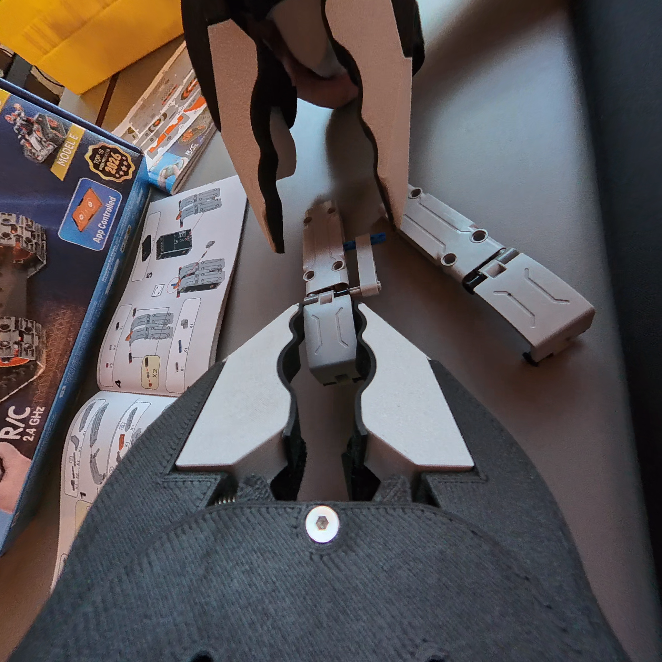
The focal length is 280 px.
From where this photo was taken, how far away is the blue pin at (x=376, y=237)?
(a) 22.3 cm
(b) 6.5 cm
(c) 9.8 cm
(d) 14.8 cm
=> (d)
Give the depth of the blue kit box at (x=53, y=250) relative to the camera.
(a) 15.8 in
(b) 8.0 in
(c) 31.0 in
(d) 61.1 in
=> (b)
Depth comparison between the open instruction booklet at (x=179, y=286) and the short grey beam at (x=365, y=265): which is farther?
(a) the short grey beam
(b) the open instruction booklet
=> (b)
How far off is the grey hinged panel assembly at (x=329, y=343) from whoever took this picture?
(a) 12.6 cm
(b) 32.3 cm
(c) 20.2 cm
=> (a)
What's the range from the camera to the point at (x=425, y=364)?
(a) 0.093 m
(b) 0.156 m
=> (a)
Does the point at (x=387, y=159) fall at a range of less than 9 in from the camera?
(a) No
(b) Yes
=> (b)
